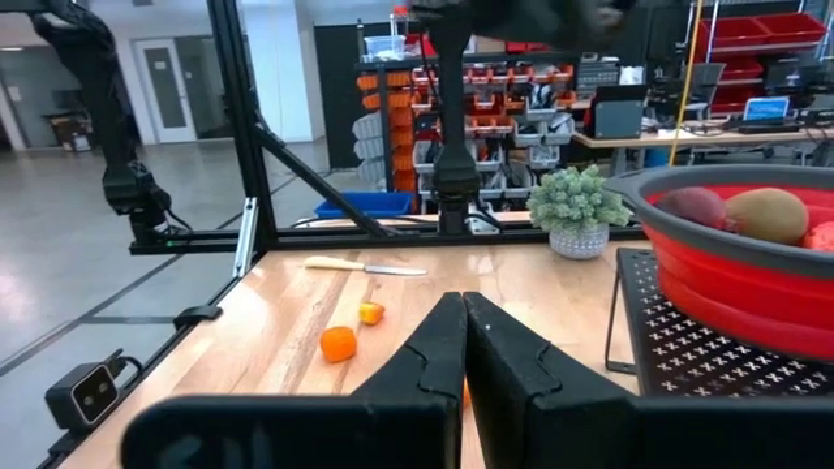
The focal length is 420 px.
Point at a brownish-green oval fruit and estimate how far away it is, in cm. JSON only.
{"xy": [765, 210], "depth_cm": 28.3}
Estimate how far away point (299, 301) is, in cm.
62.3
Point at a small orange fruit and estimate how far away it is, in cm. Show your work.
Pixel: (336, 343)
Edges: (333, 327), (344, 359)
Apparent size = √((344 − 333)² + (359 − 327)²) = 34 px
True size ≈ 3.9 cm
Depth = focal length × true size / apparent size = 420 × 3.9 / 34 = 48.2 cm
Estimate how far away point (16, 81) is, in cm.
486.3
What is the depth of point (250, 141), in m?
0.73
